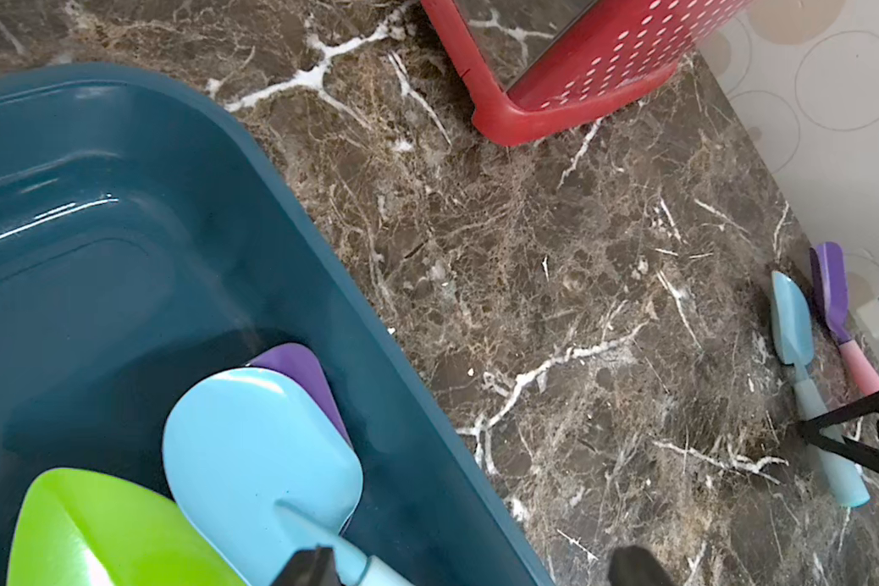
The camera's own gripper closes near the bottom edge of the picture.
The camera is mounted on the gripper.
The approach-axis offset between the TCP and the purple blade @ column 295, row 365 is 14.4cm.
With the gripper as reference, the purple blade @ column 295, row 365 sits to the left.
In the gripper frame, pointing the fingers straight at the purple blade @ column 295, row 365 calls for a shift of 7.8cm left and 7.0cm down.
